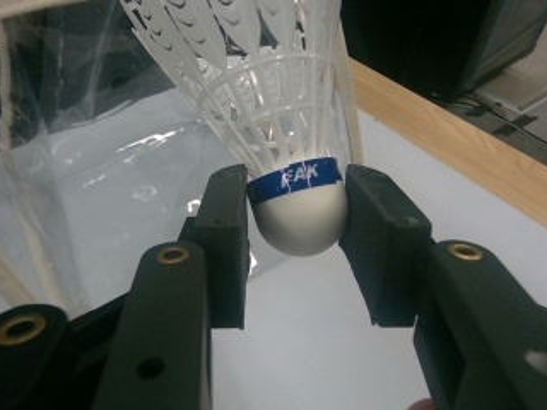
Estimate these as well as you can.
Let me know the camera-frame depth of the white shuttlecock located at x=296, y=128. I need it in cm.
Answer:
10 cm.
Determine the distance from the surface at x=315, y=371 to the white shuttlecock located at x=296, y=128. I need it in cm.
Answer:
19 cm.
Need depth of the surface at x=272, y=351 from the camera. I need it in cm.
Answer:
25 cm.
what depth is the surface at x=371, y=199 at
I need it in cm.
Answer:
9 cm.
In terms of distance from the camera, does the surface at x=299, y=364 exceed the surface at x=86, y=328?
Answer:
Yes.
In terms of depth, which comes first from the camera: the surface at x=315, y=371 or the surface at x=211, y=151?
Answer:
The surface at x=315, y=371.
